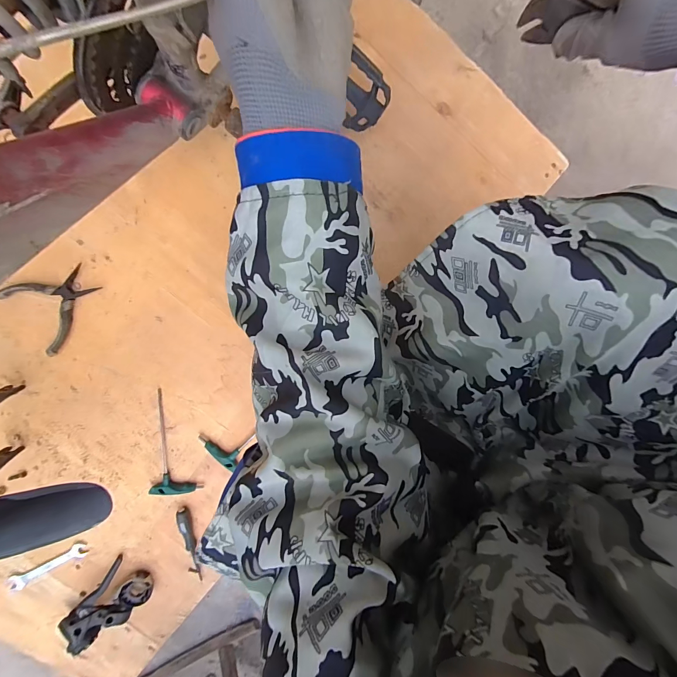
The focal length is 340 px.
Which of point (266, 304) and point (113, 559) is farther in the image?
point (113, 559)

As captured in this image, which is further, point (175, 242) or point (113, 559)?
point (113, 559)

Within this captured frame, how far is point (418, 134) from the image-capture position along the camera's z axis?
0.546 meters

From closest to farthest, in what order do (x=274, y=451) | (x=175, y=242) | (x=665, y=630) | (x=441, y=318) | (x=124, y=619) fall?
(x=665, y=630)
(x=274, y=451)
(x=441, y=318)
(x=175, y=242)
(x=124, y=619)

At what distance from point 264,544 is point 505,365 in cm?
21.7

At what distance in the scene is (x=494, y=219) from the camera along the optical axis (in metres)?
0.222

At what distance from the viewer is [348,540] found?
0.216 metres

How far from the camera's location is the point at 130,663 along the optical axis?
0.627 metres

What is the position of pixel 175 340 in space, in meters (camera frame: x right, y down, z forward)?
(-0.273, 0.003, 0.571)

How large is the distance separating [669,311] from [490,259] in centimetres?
10.2

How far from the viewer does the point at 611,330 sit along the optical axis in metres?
0.208

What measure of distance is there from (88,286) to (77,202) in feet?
1.031

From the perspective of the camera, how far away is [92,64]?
0.326 m

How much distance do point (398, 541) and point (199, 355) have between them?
17.77 inches

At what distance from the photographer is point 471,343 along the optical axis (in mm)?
269

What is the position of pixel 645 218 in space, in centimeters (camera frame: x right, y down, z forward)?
(18.4, -7.2, 20.4)

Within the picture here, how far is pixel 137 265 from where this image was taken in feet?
1.789

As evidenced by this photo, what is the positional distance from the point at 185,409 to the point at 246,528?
401mm

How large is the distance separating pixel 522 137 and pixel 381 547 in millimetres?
632

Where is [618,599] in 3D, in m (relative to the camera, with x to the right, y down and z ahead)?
(0.135, 0.126, 0.164)

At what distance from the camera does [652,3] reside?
0.730 feet

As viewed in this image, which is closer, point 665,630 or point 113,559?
point 665,630

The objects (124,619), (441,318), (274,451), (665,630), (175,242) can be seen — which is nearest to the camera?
(665,630)
